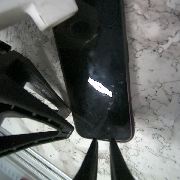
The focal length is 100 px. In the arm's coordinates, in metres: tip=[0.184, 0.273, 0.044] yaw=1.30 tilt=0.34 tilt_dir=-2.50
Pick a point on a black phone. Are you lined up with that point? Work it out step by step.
Black phone: at (98, 81)
Going straight down, the gripper lands at: (109, 125)
Gap right in the image ≈ -0.012 m
Gap up in the image ≈ 0.051 m
Image right, in the arm's axes = (cos(yaw), sin(yaw)) = (cos(1.30), sin(1.30)) = (0.267, 0.964)
Image up, in the arm's axes = (-sin(yaw), cos(yaw)) = (-0.964, 0.267)
Move = gap right × image right + gap up × image up = -0.012 × (0.267, 0.964) + 0.051 × (-0.964, 0.267) = (-0.052, 0.002) m
Goal = tip + move = (0.184, 0.273) + (-0.052, 0.002) = (0.132, 0.275) m
Length of the move = √((-0.052)² + 0.002²) = 0.052 m
Lined up (within 0.02 m)? 0.052 ≥ 0.02, so no
